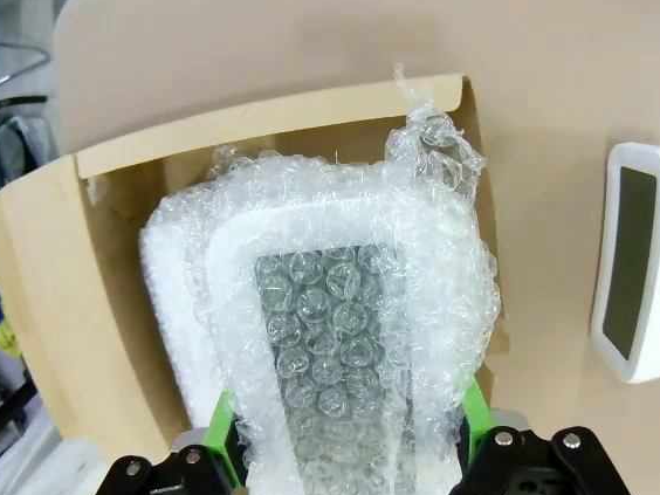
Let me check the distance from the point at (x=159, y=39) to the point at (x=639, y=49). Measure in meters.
0.309

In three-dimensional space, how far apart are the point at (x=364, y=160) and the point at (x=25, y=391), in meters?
1.745

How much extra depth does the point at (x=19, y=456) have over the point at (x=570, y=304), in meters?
0.887

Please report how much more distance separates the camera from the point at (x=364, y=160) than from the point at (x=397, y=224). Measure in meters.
0.142

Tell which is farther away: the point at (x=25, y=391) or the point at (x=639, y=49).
point at (x=25, y=391)

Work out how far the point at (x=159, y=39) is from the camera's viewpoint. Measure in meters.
0.242

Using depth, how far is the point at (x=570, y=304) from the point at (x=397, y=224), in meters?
0.216

